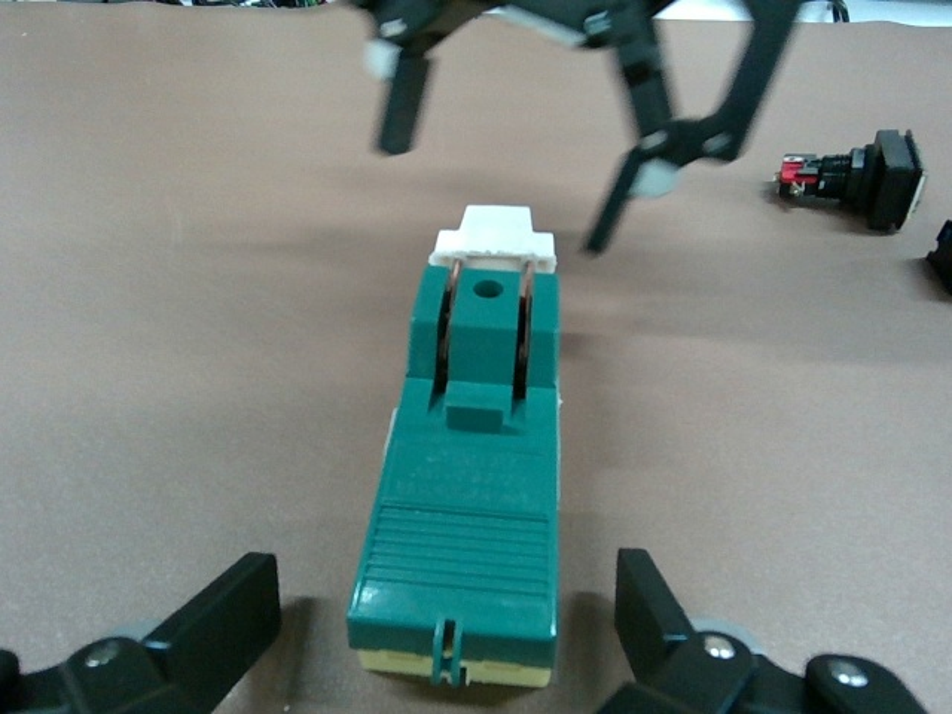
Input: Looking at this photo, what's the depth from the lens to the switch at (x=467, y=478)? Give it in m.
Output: Close to 0.137 meters.
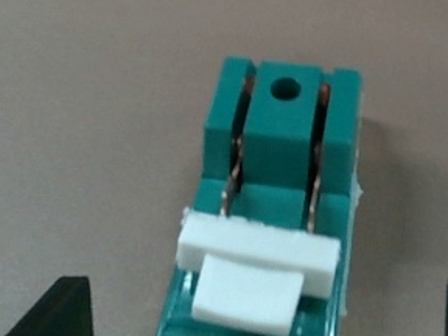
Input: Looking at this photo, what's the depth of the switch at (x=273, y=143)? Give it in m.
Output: Close to 0.160 meters.
